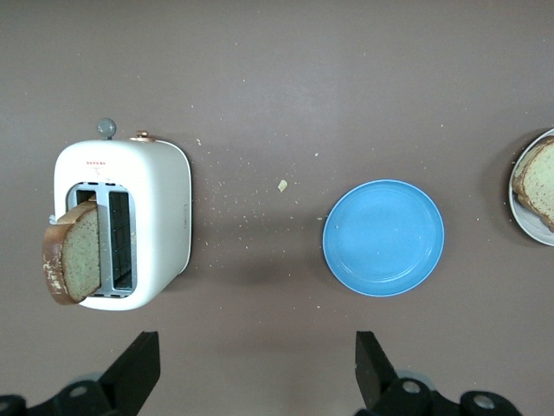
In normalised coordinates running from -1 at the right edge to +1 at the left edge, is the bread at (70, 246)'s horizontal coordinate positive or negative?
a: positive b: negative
a: positive
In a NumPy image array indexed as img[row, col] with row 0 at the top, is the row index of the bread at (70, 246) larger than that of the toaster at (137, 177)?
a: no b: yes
b: yes
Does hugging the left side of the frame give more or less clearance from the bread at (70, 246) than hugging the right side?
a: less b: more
a: less
